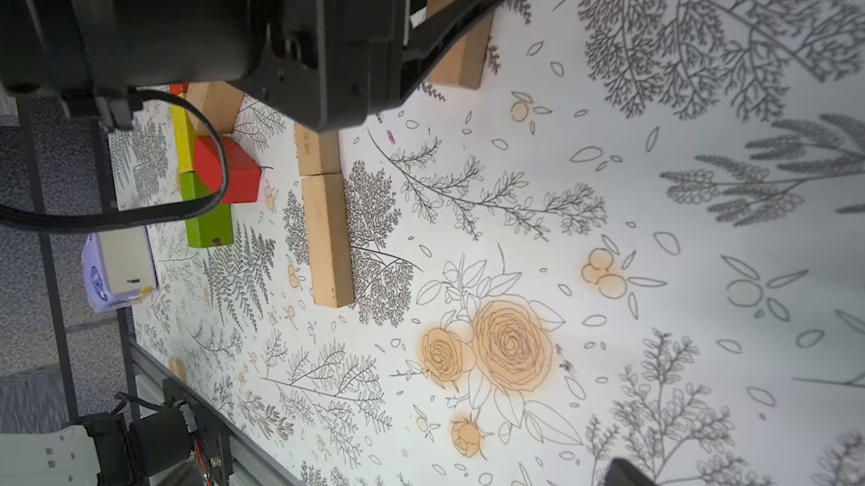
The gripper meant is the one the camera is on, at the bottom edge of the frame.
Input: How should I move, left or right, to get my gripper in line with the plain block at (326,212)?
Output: left
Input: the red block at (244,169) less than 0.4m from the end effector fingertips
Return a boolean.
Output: true
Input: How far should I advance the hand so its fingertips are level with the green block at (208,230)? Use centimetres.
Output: ~25.7cm
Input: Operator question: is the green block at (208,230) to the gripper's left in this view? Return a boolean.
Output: true
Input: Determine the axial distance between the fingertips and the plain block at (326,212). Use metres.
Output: ~0.161m
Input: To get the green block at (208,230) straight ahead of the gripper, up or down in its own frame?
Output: down
